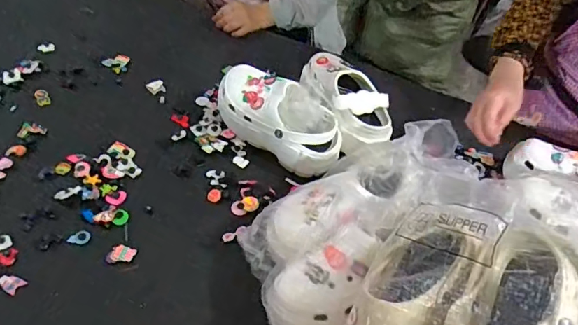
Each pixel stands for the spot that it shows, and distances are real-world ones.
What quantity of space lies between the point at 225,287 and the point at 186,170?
0.202 metres

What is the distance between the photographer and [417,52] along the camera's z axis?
6.739 ft

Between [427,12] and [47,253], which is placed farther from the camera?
[427,12]

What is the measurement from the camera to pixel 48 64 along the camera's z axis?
888mm

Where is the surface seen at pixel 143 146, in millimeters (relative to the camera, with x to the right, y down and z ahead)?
(-249, -28, 783)

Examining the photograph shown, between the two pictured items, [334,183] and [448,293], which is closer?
[448,293]

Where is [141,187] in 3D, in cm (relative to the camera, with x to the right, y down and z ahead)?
(-23.5, 3.9, 72.8)

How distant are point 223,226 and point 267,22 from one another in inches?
22.18

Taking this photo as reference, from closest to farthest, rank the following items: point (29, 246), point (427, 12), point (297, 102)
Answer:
1. point (29, 246)
2. point (297, 102)
3. point (427, 12)

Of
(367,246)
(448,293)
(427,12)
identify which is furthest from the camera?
(427,12)

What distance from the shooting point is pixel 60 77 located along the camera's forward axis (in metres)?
0.875

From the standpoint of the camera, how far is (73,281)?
627 mm

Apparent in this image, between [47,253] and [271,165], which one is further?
[271,165]

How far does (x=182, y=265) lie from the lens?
0.668 meters

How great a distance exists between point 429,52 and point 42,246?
1.813 meters

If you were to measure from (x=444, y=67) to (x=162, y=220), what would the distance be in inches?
71.61

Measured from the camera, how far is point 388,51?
7.000ft

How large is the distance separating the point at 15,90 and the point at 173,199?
15.29 inches

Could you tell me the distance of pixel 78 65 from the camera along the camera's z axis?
0.907 metres

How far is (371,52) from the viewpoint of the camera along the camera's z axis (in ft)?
7.217

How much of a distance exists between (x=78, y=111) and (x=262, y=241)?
0.426m

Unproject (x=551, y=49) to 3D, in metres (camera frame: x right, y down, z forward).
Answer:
(0.493, -0.212, 0.860)

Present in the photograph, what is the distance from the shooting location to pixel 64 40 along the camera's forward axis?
97.2 cm
